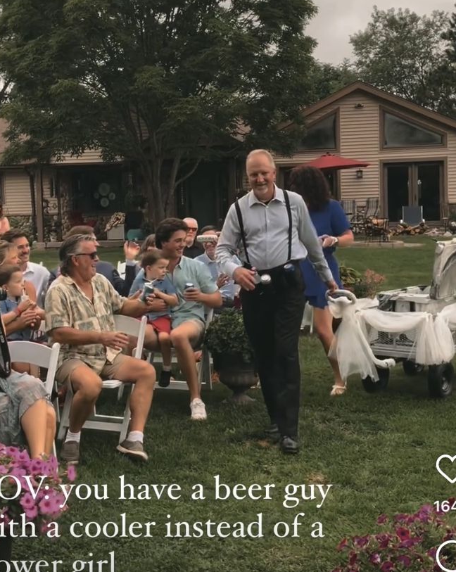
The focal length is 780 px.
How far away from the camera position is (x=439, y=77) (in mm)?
40929

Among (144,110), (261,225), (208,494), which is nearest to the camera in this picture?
(208,494)

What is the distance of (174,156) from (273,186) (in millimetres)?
18380

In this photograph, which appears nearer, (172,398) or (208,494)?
(208,494)

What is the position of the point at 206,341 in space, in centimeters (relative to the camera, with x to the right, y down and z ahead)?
(-17, 43, 597)

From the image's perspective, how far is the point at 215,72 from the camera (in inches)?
781

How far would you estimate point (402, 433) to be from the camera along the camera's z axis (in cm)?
515

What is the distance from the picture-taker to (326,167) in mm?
22147

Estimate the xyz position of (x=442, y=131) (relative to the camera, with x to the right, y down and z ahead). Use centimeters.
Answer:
(698, -503, 2518)

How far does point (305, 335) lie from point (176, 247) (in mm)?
3327

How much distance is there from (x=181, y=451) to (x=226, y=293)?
8.02 feet

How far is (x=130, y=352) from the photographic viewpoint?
6030mm

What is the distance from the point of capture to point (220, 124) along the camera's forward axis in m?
20.1

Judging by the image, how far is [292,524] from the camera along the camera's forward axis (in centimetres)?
375

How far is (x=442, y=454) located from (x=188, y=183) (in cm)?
2269

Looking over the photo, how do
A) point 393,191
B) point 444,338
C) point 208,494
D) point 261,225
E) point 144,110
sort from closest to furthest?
1. point 208,494
2. point 261,225
3. point 444,338
4. point 144,110
5. point 393,191

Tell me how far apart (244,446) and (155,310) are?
1.17 metres

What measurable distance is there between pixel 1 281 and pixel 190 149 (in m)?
17.3

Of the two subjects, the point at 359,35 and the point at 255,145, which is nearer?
the point at 255,145

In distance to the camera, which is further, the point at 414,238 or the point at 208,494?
the point at 414,238

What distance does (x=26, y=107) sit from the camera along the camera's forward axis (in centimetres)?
2018

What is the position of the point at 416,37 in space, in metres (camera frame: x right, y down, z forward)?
(13.37, -17.64, 55.08)

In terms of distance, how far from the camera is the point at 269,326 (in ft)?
16.2
